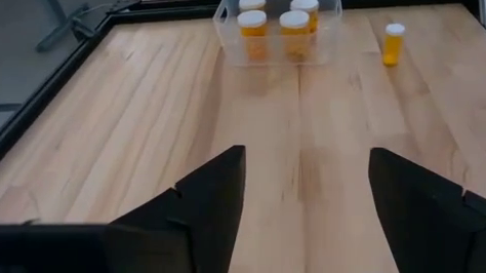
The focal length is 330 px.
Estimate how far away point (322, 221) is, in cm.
32.1
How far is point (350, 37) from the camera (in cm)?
58.7
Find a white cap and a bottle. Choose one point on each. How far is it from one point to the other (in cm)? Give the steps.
White cap: at (252, 18), depth ≈ 50.5 cm
Bottle: at (396, 29), depth ≈ 48.4 cm
Offset in the image plane ≈ 21.3 cm
Depth offset = 50.5 − 48.4 = 2.1 cm
Straight-line distance = √(offset in the image plane² + depth offset²) = √(21.3² + 2.1²) = 21.4 cm
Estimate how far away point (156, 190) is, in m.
0.359
